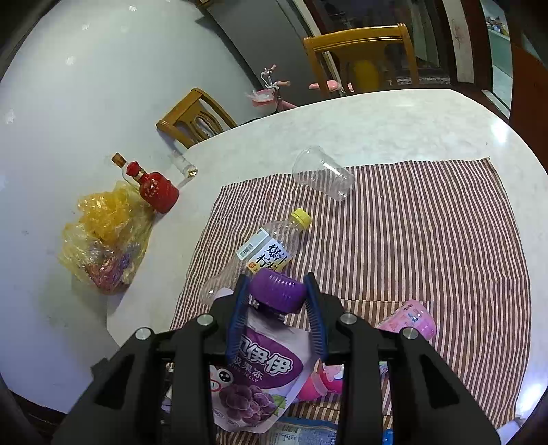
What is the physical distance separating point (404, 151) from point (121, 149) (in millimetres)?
998

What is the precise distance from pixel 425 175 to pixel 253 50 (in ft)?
5.592

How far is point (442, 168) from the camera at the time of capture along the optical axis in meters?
0.272

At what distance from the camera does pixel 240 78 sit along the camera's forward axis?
4.759 feet

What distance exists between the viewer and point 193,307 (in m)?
0.354

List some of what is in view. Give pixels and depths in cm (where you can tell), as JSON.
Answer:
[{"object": "red bottle", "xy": [157, 188], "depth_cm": 56.1}, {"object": "purple-capped jelly pouch", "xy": [264, 358], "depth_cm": 9.4}, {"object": "table", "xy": [394, 124], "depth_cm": 38.1}, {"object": "toppled clear cup", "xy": [322, 174]}, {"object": "clear labelled bottle", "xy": [270, 250]}]

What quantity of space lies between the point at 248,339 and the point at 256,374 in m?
0.021

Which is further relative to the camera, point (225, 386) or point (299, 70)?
point (299, 70)

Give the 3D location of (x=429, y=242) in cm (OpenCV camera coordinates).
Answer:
(21.0, 2.2, 23.2)

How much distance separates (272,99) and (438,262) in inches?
56.11

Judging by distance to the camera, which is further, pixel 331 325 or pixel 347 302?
pixel 347 302

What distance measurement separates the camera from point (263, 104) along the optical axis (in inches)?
50.88

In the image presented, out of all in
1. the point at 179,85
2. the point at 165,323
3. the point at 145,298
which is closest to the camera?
the point at 165,323

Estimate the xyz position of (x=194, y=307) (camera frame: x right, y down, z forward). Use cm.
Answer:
(-15.6, 15.4, 35.5)

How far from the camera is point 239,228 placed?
41.1 centimetres

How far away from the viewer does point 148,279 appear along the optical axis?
1.567 ft

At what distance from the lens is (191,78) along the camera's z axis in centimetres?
99.8

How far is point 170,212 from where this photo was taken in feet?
1.969
